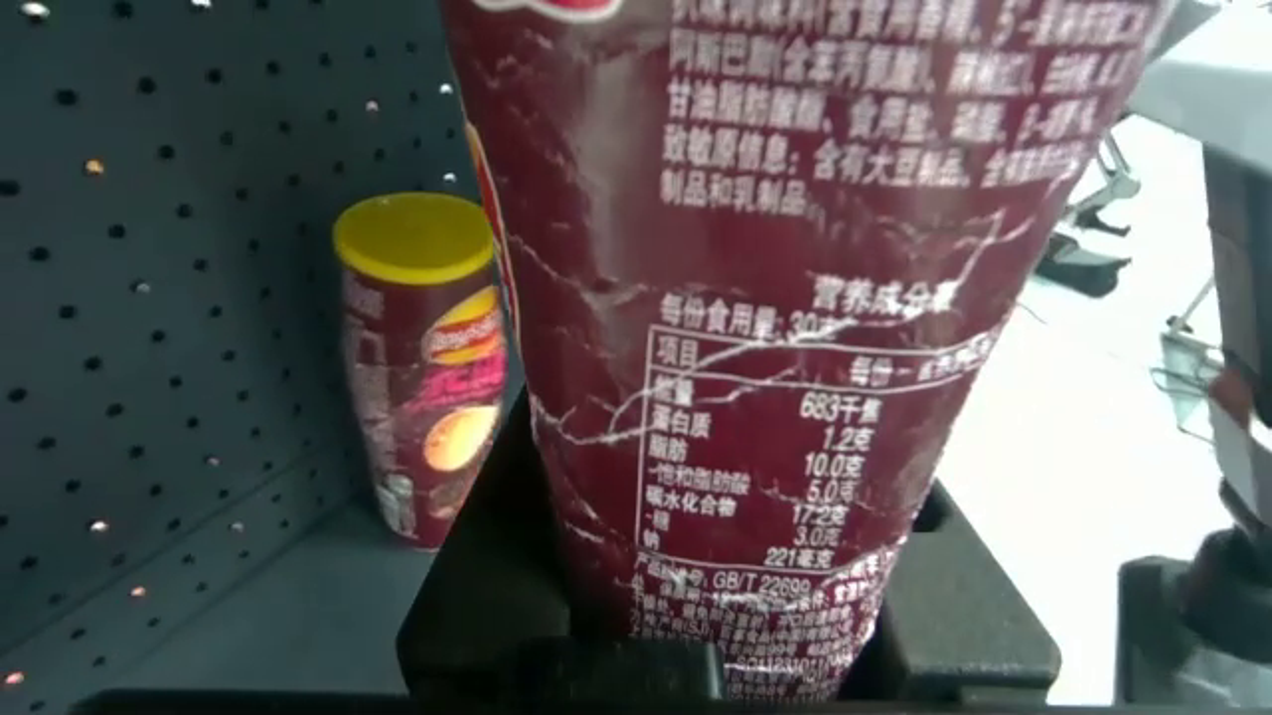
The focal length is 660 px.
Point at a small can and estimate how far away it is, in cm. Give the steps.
Position in the image: (428, 368)
Edges: (346, 378), (506, 360)
Span in pixels = sqrt((506 - 346)^2 + (378 - 360)^2) = 161 px
True span: about 8.0 cm
Depth = focal length * true span / span in pixels = 660 * 8.0 / 161 = 32.8 cm
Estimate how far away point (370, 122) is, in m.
0.337
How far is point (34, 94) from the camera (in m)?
0.219
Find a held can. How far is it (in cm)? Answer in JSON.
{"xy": [795, 298], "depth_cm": 4.9}
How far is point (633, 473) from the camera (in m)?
0.061
